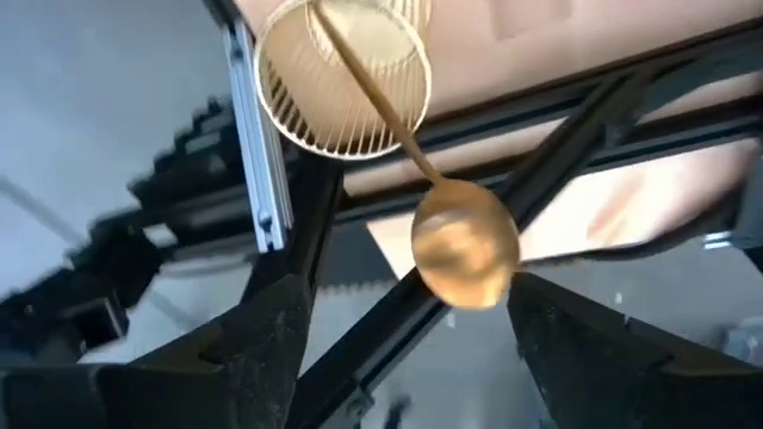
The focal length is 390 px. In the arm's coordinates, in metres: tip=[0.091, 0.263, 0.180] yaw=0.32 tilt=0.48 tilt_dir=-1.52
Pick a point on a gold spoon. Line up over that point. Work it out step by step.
Gold spoon: at (465, 236)
Going straight down, the gripper lands at: (438, 22)
Offset right in the picture ≈ 0.017 m
Offset up in the picture ≈ -0.016 m
Picture right, in the arm's axes = (cos(yaw), sin(yaw)) = (cos(0.32), sin(0.32)) = (0.949, 0.315)
Picture up, in the arm's axes = (-sin(yaw), cos(yaw)) = (-0.315, 0.949)
Move = offset right × picture right + offset up × picture up = 0.017 × (0.949, 0.315) + (-0.016) × (-0.315, 0.949) = (0.021, -0.010) m
Target = tip + move = (0.091, 0.263) + (0.021, -0.010) = (0.112, 0.253) m
Length of the move = √(0.021² + (-0.010)²) = 0.023 m
Lined up before the move (within 0.02 m)? 0.023 ≥ 0.02, so no
